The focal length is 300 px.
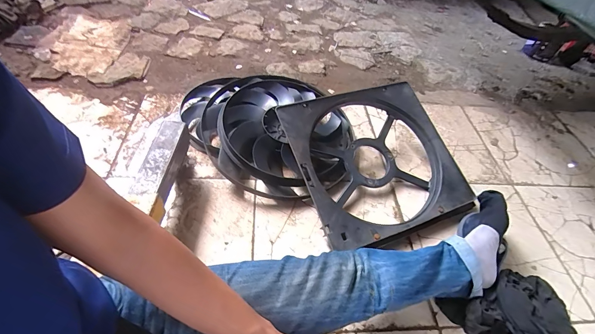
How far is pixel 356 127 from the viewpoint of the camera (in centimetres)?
109.4

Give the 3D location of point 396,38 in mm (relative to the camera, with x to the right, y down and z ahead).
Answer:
(522, -682, 1603)

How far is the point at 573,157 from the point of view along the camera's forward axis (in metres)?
1.055

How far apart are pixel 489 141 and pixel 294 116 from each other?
2.491 ft

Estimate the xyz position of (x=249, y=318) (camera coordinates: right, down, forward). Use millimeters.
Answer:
(-62, 195, 389)

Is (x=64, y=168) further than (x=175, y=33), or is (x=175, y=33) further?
(x=175, y=33)

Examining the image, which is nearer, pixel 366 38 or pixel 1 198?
pixel 1 198

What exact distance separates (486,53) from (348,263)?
158.3cm

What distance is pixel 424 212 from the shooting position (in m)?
0.820

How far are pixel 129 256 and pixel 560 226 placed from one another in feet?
3.550

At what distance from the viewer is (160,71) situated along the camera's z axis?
1.165 m

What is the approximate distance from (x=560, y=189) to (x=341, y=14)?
1322 millimetres

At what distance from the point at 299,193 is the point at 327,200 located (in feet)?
0.388

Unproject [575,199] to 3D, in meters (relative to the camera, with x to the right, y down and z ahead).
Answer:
(0.860, 0.102, 0.935)

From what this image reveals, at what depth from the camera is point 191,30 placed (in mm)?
1401

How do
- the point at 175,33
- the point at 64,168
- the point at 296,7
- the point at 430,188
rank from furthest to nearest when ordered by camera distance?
the point at 296,7
the point at 175,33
the point at 430,188
the point at 64,168

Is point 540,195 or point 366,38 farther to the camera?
point 366,38

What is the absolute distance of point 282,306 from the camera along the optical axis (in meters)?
0.449

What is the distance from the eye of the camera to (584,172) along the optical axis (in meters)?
1.014

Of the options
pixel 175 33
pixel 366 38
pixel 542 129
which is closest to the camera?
pixel 542 129

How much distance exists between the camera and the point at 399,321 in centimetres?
65.8

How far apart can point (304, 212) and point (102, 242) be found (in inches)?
22.66

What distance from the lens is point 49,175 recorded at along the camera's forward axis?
0.759ft
